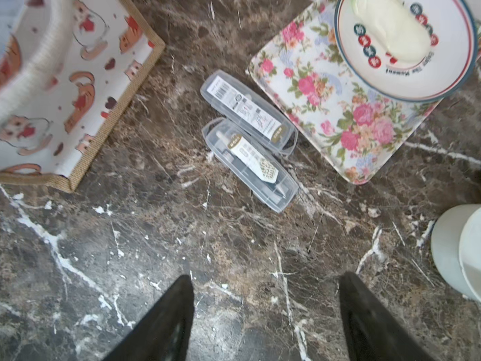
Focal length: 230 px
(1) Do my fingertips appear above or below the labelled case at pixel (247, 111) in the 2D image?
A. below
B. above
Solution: A
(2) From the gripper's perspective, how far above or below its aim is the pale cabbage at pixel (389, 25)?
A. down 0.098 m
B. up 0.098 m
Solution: B
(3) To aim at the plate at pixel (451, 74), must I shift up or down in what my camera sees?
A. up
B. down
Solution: A
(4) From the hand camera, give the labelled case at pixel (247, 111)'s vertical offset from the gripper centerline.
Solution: up 0.006 m
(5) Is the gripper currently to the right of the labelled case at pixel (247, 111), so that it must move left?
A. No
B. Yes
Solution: B
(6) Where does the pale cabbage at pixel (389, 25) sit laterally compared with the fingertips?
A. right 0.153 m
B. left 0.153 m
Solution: A
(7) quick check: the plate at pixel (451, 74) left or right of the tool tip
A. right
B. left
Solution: A
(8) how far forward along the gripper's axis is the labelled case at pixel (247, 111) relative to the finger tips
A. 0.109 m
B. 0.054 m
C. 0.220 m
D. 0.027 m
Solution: C
